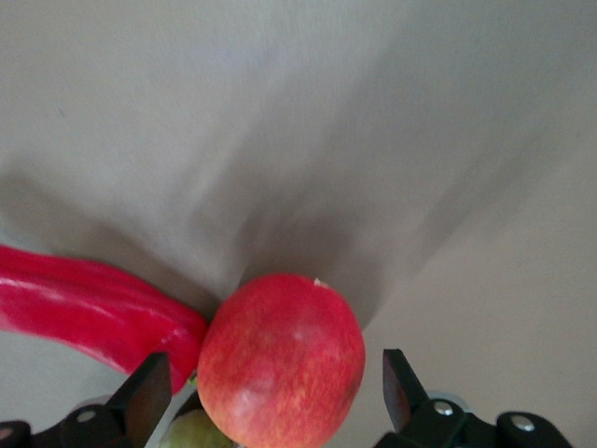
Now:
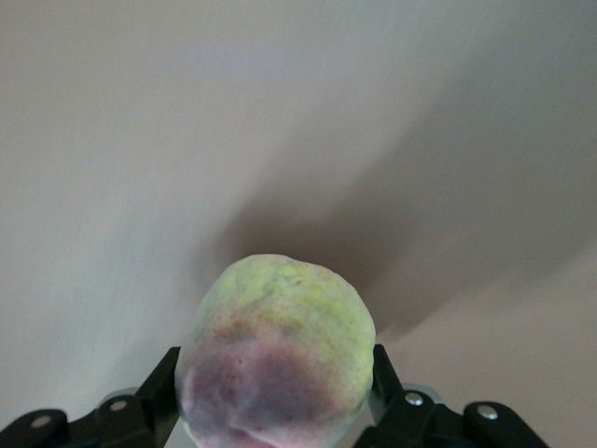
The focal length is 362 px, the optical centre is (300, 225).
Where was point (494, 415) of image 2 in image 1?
on the gripper
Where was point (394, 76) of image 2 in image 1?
[247, 195]
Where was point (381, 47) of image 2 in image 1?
[233, 175]
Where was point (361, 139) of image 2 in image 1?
[230, 244]
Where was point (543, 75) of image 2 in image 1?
[363, 183]
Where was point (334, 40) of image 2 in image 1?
[195, 173]
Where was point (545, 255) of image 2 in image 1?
[390, 310]
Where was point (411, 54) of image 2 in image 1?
[258, 178]
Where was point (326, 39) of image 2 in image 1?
[188, 173]
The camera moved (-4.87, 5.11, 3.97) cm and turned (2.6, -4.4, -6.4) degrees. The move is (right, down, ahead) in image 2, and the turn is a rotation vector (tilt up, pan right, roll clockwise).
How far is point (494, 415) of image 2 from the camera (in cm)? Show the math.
Match in image 1: it moves with the camera, so can't triangulate
Estimated depth: about 9.7 cm
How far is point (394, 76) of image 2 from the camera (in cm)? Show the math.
Match in image 1: (247, 195)
Lens distortion: small
Without the rotation = (247, 195) rotated by (-2.6, 4.4, 6.4) degrees = (278, 208)
Parallax in y = 208 - 76 = 132 px
Pixels from centre = 208 - 225 = -17 px
Depth = (focal length * move down - pixels from centre * move ahead) / parallax = (362 * 5.11 - (-17) * 3.97) / 132 = (1849.82 - (-67.49)) / 132 = 1917.31 / 132 = 14.5 cm
